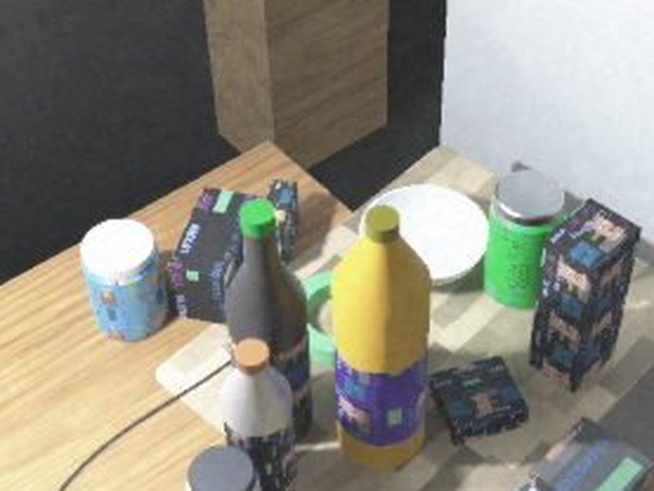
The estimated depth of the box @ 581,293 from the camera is 1.2 meters.
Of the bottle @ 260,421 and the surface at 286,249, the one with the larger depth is the surface at 286,249.
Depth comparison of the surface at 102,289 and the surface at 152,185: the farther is the surface at 152,185.
